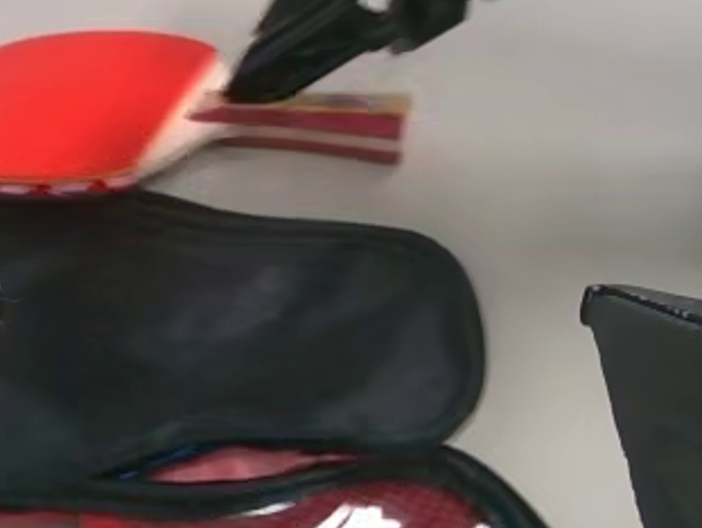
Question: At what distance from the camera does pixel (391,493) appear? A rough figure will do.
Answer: 28cm

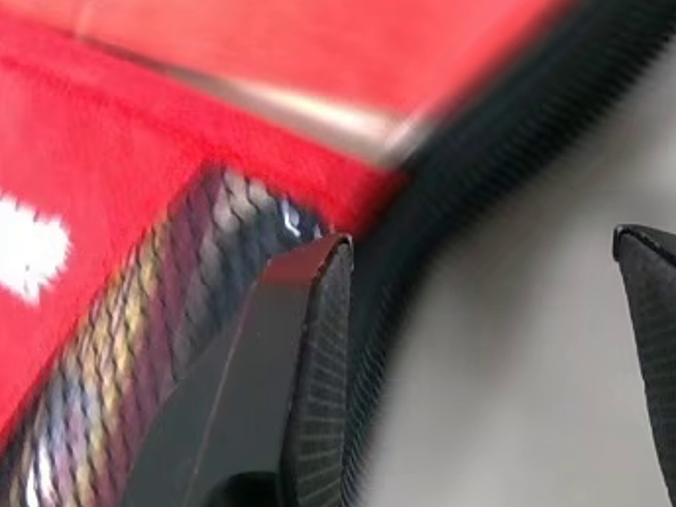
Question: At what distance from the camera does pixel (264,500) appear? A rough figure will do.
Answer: 6cm

